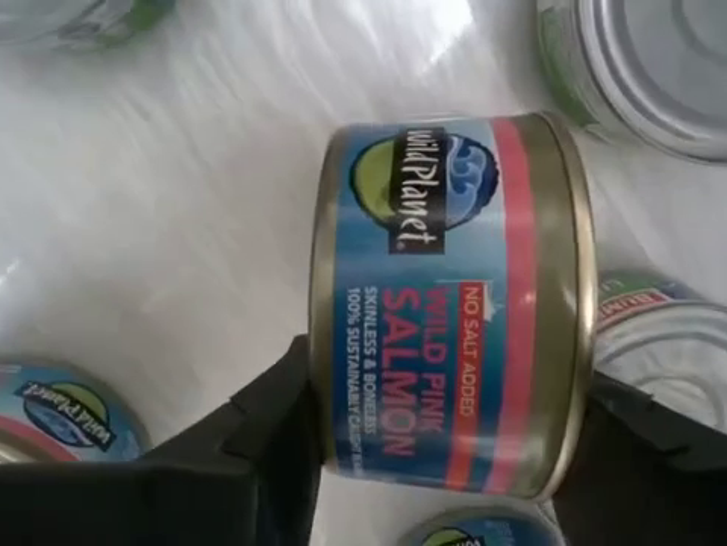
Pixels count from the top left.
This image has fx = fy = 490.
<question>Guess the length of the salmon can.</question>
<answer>67 mm</answer>
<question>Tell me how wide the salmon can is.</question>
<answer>44 mm</answer>
